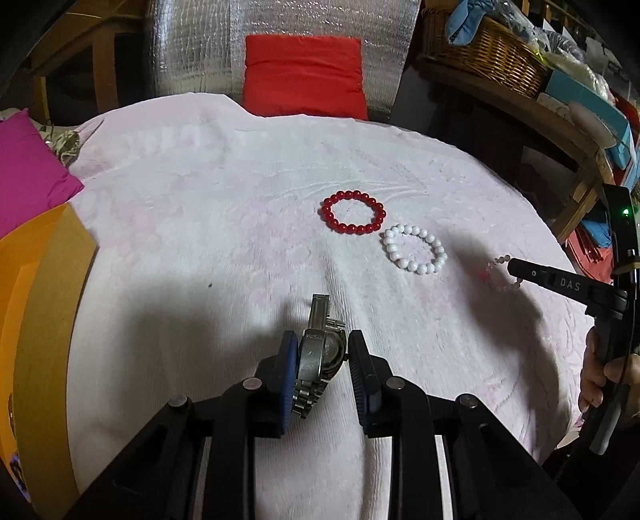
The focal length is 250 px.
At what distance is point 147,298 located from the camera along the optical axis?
165 millimetres

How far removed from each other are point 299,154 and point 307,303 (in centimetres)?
25.6

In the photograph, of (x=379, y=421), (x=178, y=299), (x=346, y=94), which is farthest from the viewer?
(x=346, y=94)

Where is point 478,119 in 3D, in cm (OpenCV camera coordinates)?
(65.7, -64.2, 70.7)

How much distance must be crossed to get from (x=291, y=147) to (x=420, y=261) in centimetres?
27.3

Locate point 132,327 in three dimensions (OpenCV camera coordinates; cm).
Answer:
(-14.5, 4.1, 14.7)

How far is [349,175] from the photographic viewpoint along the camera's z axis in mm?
307

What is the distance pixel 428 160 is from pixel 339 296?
0.382m

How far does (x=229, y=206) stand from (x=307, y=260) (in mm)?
110

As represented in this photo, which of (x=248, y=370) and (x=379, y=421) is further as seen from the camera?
(x=248, y=370)

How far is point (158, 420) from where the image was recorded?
5.5cm

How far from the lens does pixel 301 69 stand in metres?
0.568

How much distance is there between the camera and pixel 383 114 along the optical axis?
0.858m

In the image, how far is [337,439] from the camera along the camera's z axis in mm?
125

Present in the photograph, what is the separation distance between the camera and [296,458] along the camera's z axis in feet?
0.377

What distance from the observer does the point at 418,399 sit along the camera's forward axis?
67mm

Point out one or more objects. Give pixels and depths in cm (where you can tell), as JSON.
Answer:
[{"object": "steel watch", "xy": [320, 352], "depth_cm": 10.9}, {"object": "board", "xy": [40, 288]}, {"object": "bead bracelet", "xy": [354, 217]}, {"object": "pink cloth", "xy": [240, 200], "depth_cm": 24.8}, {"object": "side cushion", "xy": [28, 168]}]

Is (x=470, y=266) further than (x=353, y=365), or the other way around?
(x=470, y=266)
